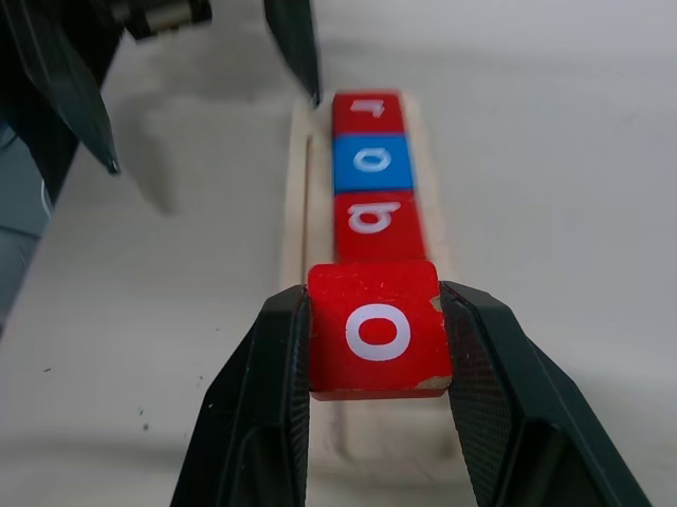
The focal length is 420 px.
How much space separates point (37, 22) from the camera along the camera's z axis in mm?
136

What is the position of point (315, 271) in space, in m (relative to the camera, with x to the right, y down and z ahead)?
(-0.004, 0.004, 0.099)

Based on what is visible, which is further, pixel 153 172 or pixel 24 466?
pixel 153 172

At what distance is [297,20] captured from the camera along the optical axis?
0.494 ft

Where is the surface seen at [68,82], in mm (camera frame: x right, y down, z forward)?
(-86, -55, 134)

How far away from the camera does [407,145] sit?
6.90 inches

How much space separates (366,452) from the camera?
115 millimetres

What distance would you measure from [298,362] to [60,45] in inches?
5.51

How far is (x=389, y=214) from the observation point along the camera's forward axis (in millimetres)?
153

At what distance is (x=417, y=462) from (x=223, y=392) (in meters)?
0.07

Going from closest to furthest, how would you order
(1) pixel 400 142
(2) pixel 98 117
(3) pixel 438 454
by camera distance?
(3) pixel 438 454, (2) pixel 98 117, (1) pixel 400 142

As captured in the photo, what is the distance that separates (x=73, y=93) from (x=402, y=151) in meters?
0.12

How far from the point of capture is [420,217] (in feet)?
0.51

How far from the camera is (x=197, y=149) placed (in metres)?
0.19

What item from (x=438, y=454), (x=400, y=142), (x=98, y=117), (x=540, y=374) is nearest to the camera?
(x=540, y=374)

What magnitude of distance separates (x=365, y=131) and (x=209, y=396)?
139mm

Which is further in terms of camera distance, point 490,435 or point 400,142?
point 400,142

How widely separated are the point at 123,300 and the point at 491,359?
0.411ft

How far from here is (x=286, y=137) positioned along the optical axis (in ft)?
0.63

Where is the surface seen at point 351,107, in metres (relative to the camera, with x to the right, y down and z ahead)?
(0.008, -0.066, 0.187)

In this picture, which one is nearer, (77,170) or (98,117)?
(98,117)

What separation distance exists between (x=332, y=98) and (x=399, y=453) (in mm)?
151

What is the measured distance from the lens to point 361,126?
180 millimetres
